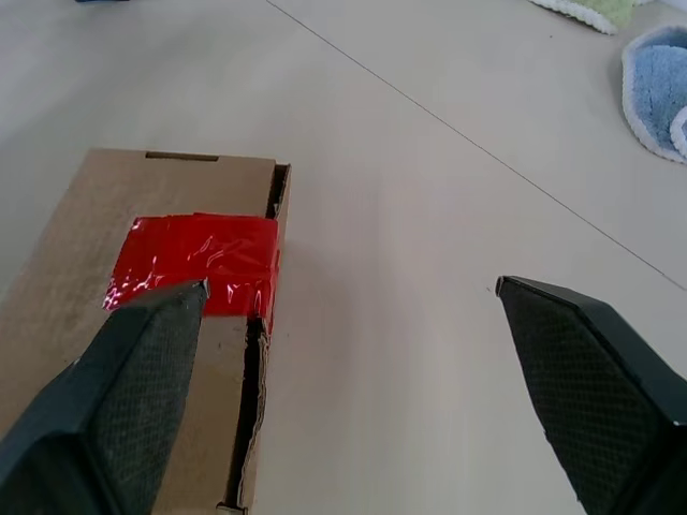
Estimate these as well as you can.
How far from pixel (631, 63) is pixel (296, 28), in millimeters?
311 mm.

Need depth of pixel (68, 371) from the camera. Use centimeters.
6.1 cm.

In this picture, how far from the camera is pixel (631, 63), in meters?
0.384 m.

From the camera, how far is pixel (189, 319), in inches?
3.6 in.

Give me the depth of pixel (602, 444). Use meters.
0.065 m.

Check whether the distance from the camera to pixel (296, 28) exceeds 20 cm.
Yes.

